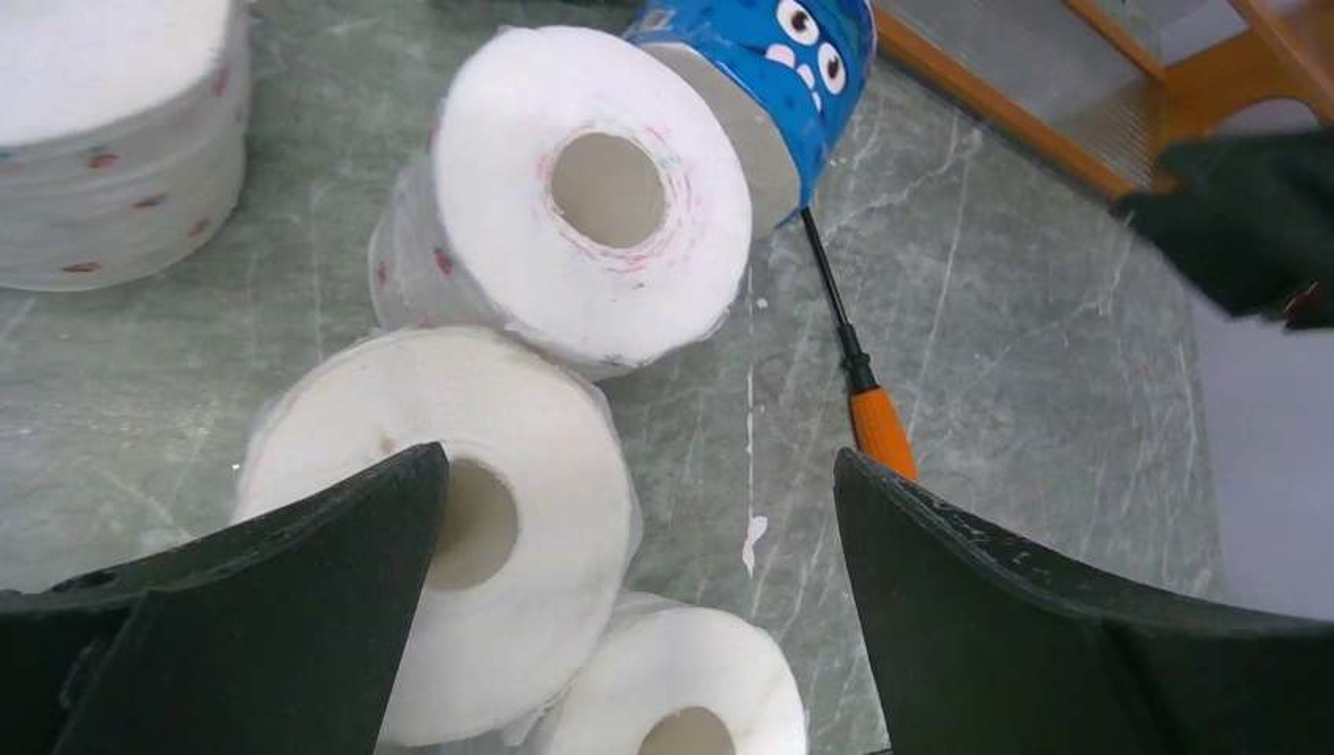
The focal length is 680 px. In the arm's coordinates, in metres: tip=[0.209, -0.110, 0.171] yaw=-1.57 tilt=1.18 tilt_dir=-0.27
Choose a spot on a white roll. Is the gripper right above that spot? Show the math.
White roll: at (540, 535)
Spot straight below the gripper: (530, 476)
Error right in the picture ≈ 0.004 m
Error up in the picture ≈ -0.017 m
Picture right, in the arm's axes = (cos(yaw), sin(yaw)) = (cos(-1.57), sin(-1.57)) = (0.001, -1.000)
Picture up, in the arm's axes = (-sin(yaw), cos(yaw)) = (1.000, 0.001)
Move = error right × picture right + error up × picture up = 0.004 × (0.001, -1.000) + (-0.017) × (1.000, 0.001) = (-0.017, -0.004) m
Target = tip + move = (0.209, -0.110) + (-0.017, -0.004) = (0.192, -0.114) m
Length of the move = √((-0.017)² + (-0.004)²) = 0.017 m
Lined up (within 0.02 m)? 0.017 < 0.02, so yes
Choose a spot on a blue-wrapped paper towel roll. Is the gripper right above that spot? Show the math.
Blue-wrapped paper towel roll: at (776, 55)
Spot straight below the gripper: (530, 476)
Error right in the picture ≈ 0.089 m
Error up in the picture ≈ 0.172 m
Picture right, in the arm's axes = (cos(yaw), sin(yaw)) = (cos(-1.57), sin(-1.57)) = (0.001, -1.000)
Picture up, in the arm's axes = (-sin(yaw), cos(yaw)) = (1.000, 0.001)
Move = error right × picture right + error up × picture up = 0.089 × (0.001, -1.000) + 0.172 × (1.000, 0.001) = (0.172, -0.089) m
Target = tip + move = (0.209, -0.110) + (0.172, -0.089) = (0.381, -0.199) m
Length of the move = √(0.172² + (-0.089)²) = 0.194 m
Lined up (within 0.02 m)? 0.194 ≥ 0.02, so no
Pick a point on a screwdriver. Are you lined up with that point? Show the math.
Screwdriver: at (881, 439)
Spot straight below the gripper: (530, 476)
Error right in the picture ≈ 0.247 m
Error up in the picture ≈ 0.038 m
Picture right, in the arm's axes = (cos(yaw), sin(yaw)) = (cos(-1.57), sin(-1.57)) = (0.001, -1.000)
Picture up, in the arm's axes = (-sin(yaw), cos(yaw)) = (1.000, 0.001)
Move = error right × picture right + error up × picture up = 0.247 × (0.001, -1.000) + 0.038 × (1.000, 0.001) = (0.038, -0.247) m
Target = tip + move = (0.209, -0.110) + (0.038, -0.247) = (0.247, -0.357) m
Length of the move = √(0.038² + (-0.247)²) = 0.250 m
Lined up (within 0.02 m)? 0.250 ≥ 0.02, so no
